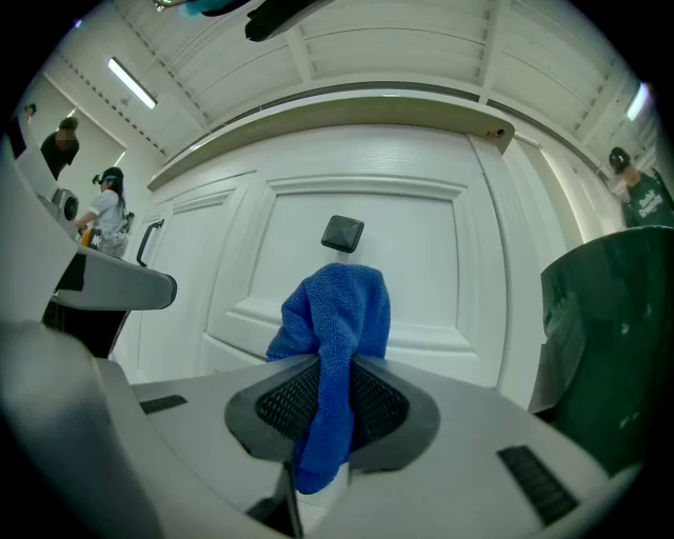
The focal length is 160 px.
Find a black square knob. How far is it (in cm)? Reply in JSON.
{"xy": [343, 232], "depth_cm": 12.6}
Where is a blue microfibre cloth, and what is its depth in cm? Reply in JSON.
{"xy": [334, 338], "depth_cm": 9.8}
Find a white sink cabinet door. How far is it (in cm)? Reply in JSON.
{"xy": [421, 264], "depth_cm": 12.6}
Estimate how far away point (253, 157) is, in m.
0.210
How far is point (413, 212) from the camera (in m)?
0.137
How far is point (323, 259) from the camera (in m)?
0.144
